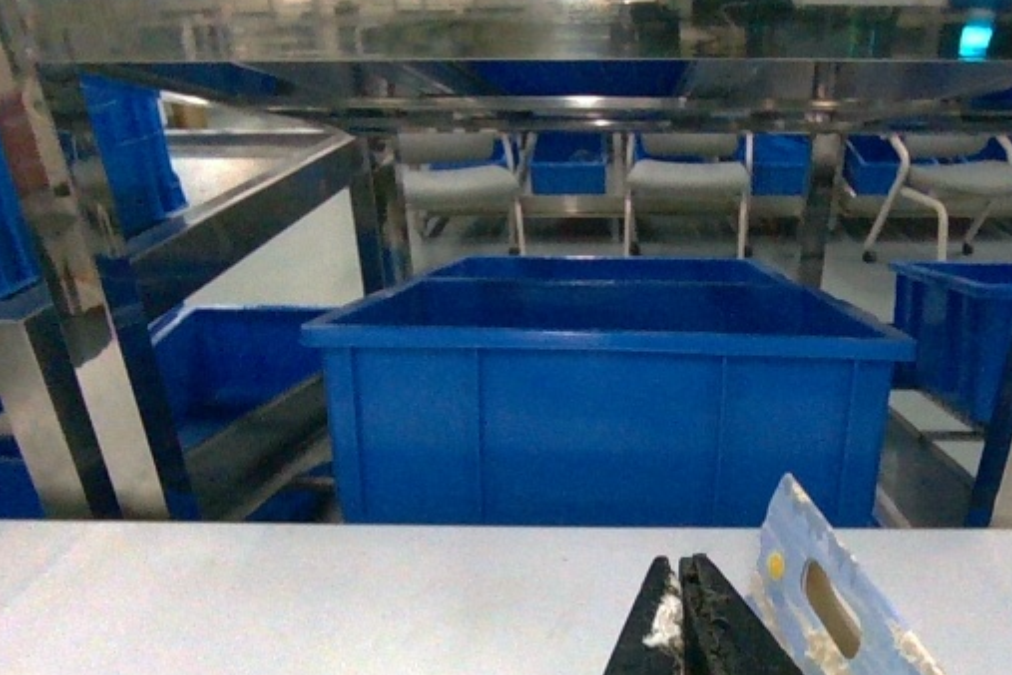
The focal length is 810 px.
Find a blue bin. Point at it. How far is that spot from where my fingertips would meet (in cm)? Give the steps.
Where the fingertips would meet: pixel (676, 588), depth: about 10.0 cm
Blue bin: pixel (496, 402), depth: about 63.0 cm
Ahead = object depth - fingertip depth = 63.0 - 10.0 = 53.0 cm
Right of the fingertips: about -9.5 cm
Down from the fingertips: about -2.6 cm
Total distance = sqrt(ahead^2 + right^2 + down^2) = sqrt(53.0^2 + (-9.5)^2 + (-2.6)^2) = 53.9 cm
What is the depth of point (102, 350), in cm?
54.7
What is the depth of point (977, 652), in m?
0.48
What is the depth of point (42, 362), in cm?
55.6
